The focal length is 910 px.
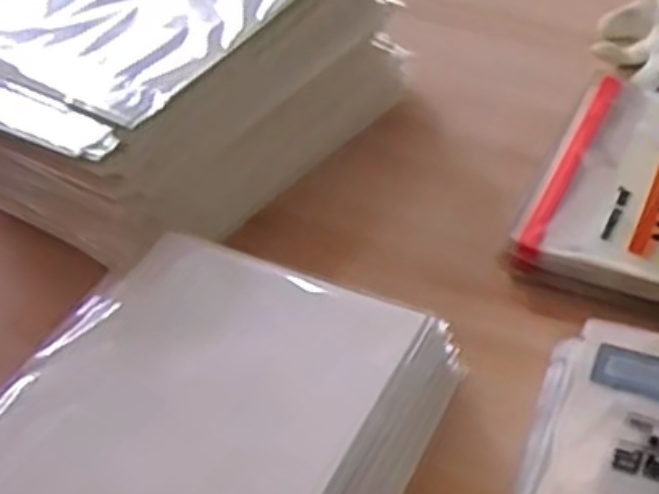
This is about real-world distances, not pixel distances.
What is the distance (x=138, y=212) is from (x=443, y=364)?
237 millimetres

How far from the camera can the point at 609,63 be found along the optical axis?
84.9 cm

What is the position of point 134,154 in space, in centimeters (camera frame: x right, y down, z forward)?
(-12.2, -6.0, 65.0)

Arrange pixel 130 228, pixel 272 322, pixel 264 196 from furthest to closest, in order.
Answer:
pixel 264 196 → pixel 130 228 → pixel 272 322

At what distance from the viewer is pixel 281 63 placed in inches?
29.19

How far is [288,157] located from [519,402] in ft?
0.947

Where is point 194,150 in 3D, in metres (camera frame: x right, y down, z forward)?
(-0.091, -0.068, 0.698)

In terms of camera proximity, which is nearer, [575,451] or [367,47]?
[575,451]

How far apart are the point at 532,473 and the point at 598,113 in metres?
0.336

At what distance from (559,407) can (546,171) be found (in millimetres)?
216

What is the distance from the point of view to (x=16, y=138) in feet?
2.421

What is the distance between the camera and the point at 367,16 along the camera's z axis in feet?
2.614

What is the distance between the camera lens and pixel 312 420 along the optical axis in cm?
52.4

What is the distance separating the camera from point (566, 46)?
1.256 m

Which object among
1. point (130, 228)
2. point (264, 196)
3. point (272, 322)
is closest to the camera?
point (272, 322)

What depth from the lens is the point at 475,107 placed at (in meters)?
1.096

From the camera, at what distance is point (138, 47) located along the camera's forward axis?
80.6 centimetres

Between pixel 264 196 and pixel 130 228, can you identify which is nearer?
pixel 130 228

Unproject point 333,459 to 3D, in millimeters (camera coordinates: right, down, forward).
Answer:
(3, 118, 511)

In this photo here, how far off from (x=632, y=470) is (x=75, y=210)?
1.590ft

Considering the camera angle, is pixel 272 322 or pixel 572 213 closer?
pixel 272 322

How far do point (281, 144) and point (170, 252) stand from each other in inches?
6.70

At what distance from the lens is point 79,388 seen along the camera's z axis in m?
0.587
